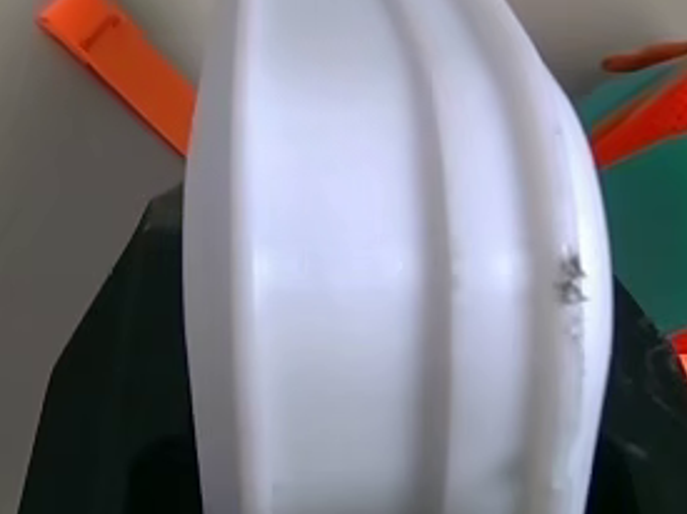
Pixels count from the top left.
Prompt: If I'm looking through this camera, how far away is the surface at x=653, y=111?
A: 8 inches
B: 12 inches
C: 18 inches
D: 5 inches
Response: B

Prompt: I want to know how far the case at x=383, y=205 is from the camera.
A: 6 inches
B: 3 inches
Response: B

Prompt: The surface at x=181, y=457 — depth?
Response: 3 inches

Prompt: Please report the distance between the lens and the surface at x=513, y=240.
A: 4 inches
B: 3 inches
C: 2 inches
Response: B

